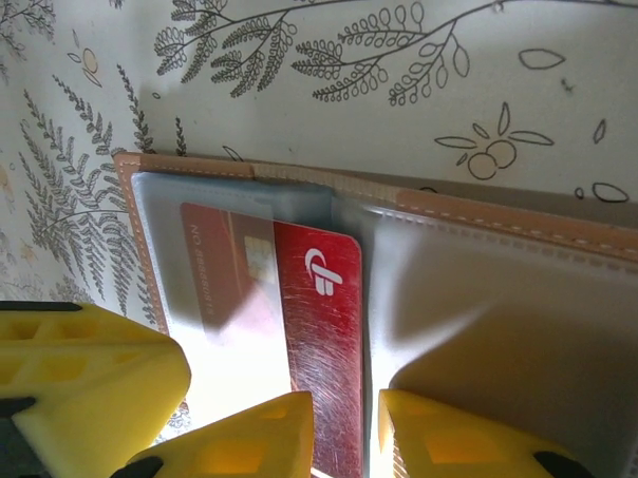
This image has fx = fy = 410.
The camera sees the card holder at (531, 321) at a depth of 74 mm.
To be in line with the card holder at (531, 321), the fingertips should slide 33 mm right.
The tool-frame vertical offset from the gripper line to the card holder at (531, 321) comes out to 29 mm up.
